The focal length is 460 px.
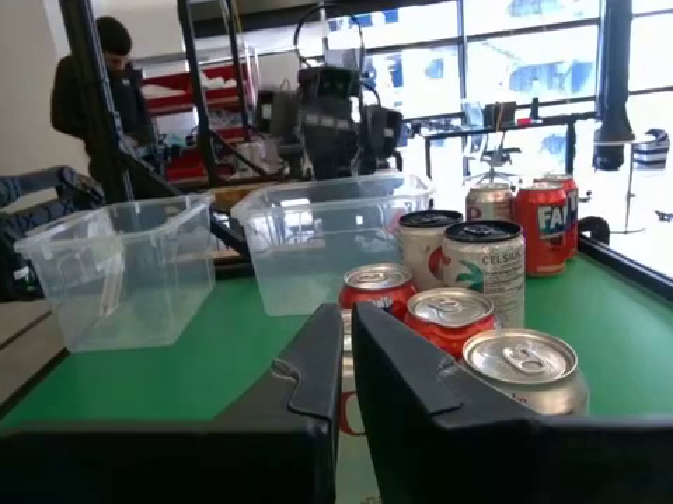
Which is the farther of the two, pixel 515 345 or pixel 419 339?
pixel 515 345

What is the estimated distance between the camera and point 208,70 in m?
2.716

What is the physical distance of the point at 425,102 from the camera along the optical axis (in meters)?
3.487

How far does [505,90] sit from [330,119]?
3.319 meters

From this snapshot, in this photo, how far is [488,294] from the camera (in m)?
0.332

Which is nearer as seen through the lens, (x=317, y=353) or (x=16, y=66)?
(x=317, y=353)

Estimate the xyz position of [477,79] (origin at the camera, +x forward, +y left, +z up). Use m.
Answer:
(3.449, -1.052, 1.300)

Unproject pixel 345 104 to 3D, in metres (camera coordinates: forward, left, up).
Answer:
(0.596, -0.011, 0.194)

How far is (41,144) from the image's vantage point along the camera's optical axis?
116.67 inches

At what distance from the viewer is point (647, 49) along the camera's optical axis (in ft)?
11.130

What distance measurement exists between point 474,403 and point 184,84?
3.099 m

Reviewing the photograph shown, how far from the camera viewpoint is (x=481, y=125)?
3.016 metres

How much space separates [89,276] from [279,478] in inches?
20.39

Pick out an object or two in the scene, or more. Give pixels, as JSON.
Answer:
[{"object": "person", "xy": [72, 101]}]

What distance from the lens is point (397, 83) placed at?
3460 millimetres

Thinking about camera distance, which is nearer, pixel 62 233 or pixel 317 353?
pixel 317 353

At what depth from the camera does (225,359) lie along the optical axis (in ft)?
1.622

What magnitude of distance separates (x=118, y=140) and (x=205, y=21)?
8.506ft
